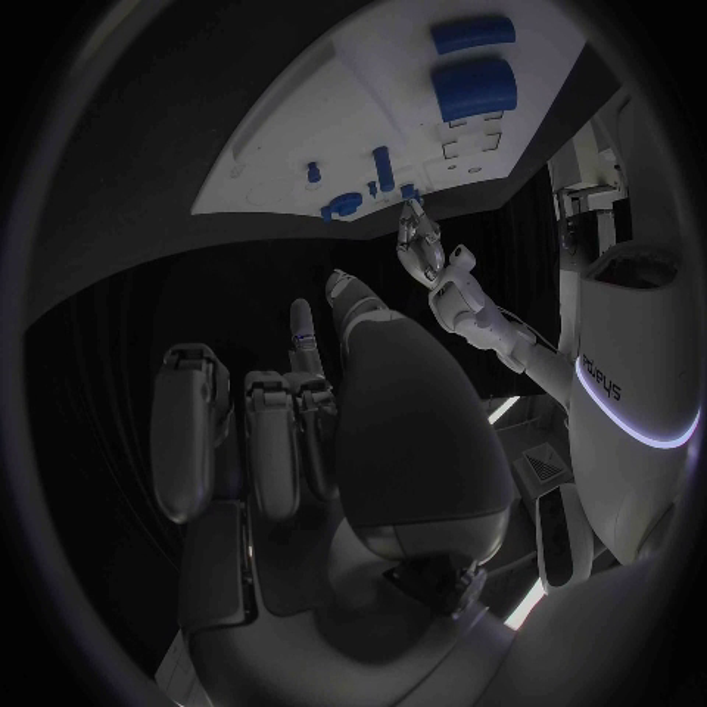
(1) I want to know how far point x=304, y=187 is from the camera. Answer in cm. Tell me briefly.
Solution: Point x=304, y=187 sits 24.1 cm from the camera.
(2) What's the camera's distance to point x=299, y=217, in cm? Tell me briefly.
Solution: Along the camera's viewing axis, point x=299, y=217 is 36.3 cm out.
(3) If you measured from the camera, would point x=488, y=217 or point x=364, y=130 be closer? Tell me briefly.
Solution: Of point x=488, y=217 and point x=364, y=130, the shallower in depth is point x=364, y=130.
(4) camera to point x=249, y=189 distance pls
Answer in cm. Tell me briefly.
Solution: The camera is separated from point x=249, y=189 by 19.2 cm.
(5) is point x=349, y=145 closer than 35 cm to the camera
Solution: yes
(6) What distance is there between point x=195, y=239 and point x=349, y=145, in cm? Tell me briefly.
Solution: As the crow flies, point x=195, y=239 to point x=349, y=145 is 27.8 cm.
(7) Depth of point x=195, y=239 from the viewer, in cm? Tell me briefly.
Solution: Looking through the camera, point x=195, y=239 is about 25.2 cm away.
